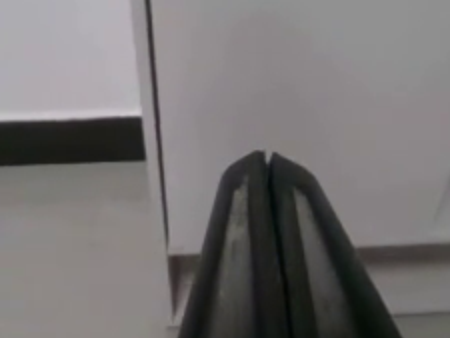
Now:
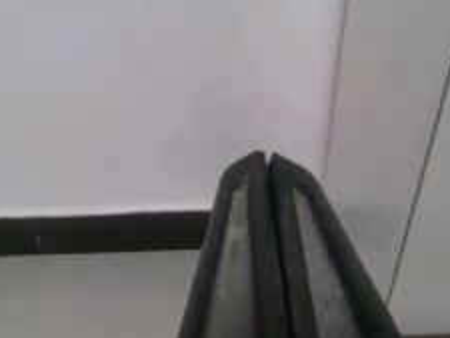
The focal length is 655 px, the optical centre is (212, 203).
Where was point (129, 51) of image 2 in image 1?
out of view
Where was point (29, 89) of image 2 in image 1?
out of view
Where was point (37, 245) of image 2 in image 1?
out of view
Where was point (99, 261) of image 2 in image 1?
out of view
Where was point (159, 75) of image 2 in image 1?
out of view
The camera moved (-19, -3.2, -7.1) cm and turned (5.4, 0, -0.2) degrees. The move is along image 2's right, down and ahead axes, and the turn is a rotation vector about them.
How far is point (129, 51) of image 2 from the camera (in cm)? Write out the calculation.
Match in image 1: out of view, so can't triangulate
Estimated depth ≈ 64.2 cm
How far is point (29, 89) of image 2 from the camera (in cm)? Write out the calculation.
Match in image 1: out of view, so can't triangulate
Estimated depth ≈ 66.2 cm
